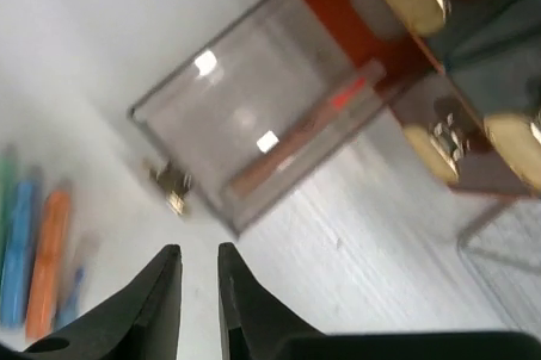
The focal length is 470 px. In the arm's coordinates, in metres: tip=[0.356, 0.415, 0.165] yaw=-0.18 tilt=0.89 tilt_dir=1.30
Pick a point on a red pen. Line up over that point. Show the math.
Red pen: pixel (309, 130)
Where the gripper would land: (183, 227)
Error right in the picture ≈ 0.078 m
Error up in the picture ≈ 0.058 m
Picture right, in the arm's axes = (cos(yaw), sin(yaw)) = (cos(-0.18), sin(-0.18)) = (0.984, -0.179)
Picture up, in the arm's axes = (-sin(yaw), cos(yaw)) = (0.179, 0.984)
Move = error right · picture right + error up · picture up = 0.078 · (0.984, -0.179) + 0.058 · (0.179, 0.984) = (0.087, 0.043) m
New position = tip + move = (0.356, 0.415) + (0.087, 0.043) = (0.443, 0.458) m
Distance to move = √(0.087² + 0.043²) = 0.097 m
Lined up already (within 0.02 m)? 0.097 ≥ 0.02, so no
